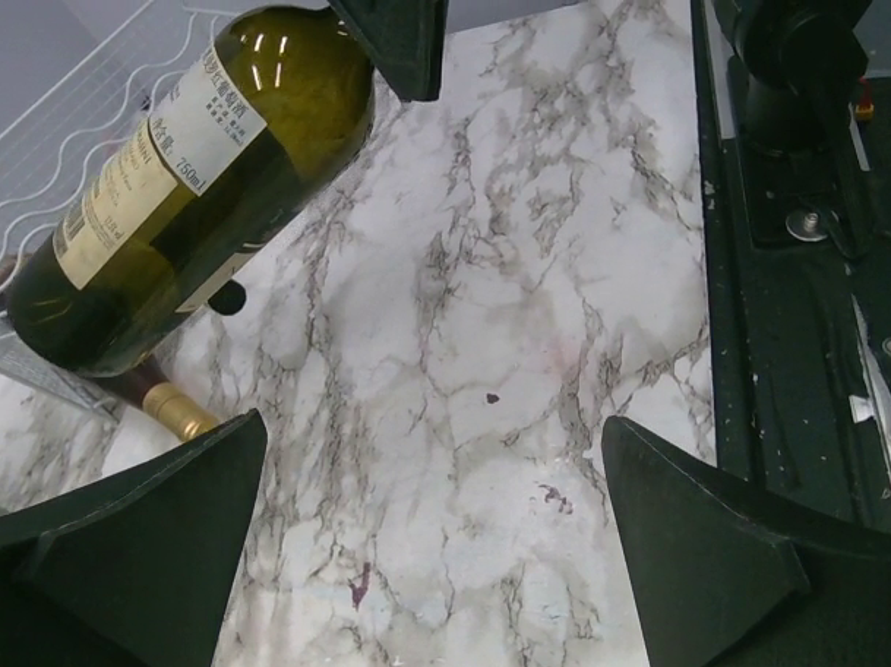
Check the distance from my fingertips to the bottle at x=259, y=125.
15.7 cm
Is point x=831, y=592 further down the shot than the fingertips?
yes
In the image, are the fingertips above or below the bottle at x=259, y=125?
below
